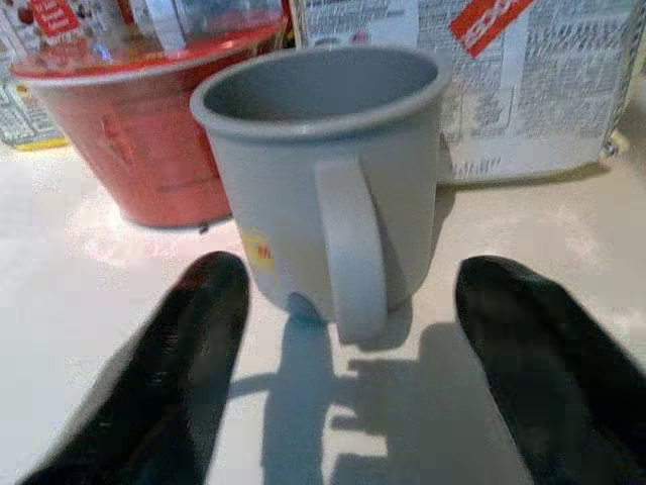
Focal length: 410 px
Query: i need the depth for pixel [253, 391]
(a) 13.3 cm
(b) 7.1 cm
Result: a
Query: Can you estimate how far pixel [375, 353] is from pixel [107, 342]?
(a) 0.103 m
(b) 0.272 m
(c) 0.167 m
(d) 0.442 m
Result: a
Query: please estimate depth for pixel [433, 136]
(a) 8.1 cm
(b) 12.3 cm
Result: b
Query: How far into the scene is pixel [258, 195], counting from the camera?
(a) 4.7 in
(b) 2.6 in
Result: a
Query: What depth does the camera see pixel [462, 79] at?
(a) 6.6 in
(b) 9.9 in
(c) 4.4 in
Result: a
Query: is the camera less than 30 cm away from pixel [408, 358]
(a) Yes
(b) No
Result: a
